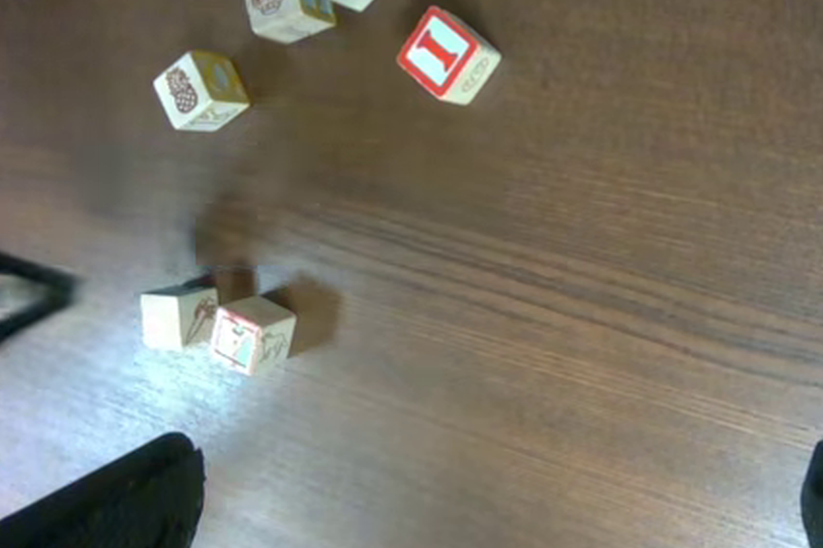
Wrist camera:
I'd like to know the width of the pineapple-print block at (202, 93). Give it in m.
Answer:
0.043
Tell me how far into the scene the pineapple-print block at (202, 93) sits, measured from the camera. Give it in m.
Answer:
0.325
